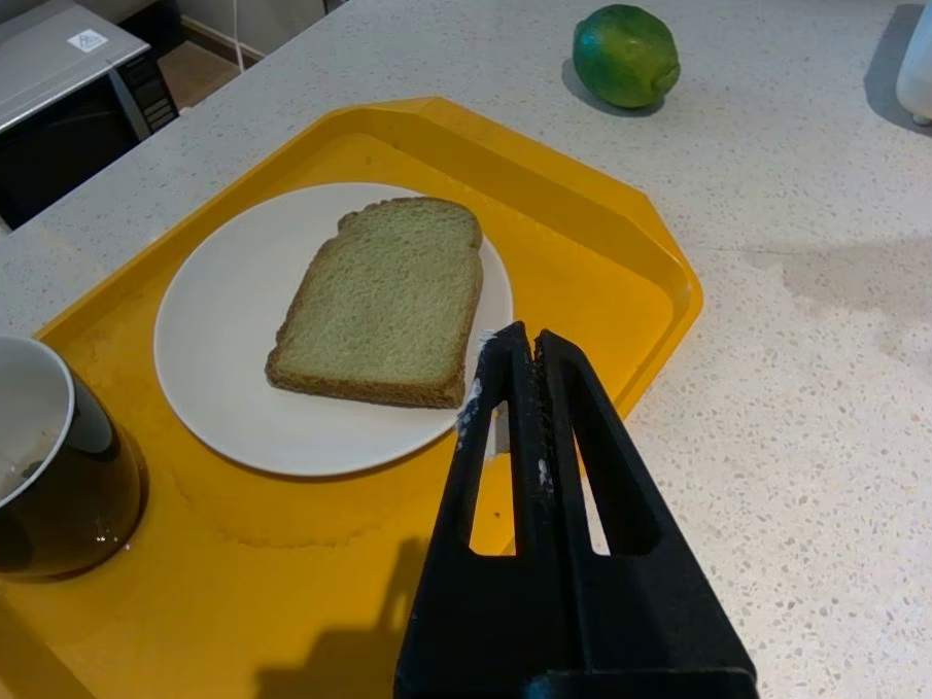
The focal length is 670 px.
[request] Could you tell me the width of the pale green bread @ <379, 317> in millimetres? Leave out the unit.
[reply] 100
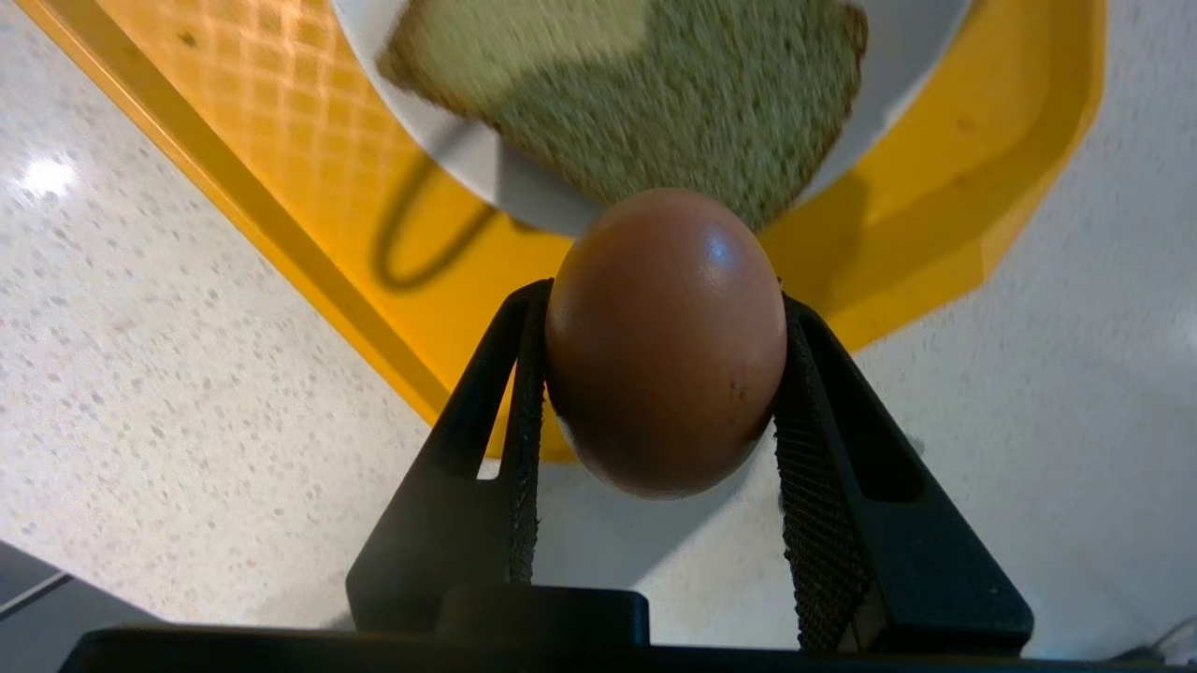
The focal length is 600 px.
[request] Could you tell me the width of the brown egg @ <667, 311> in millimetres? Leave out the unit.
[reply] 39
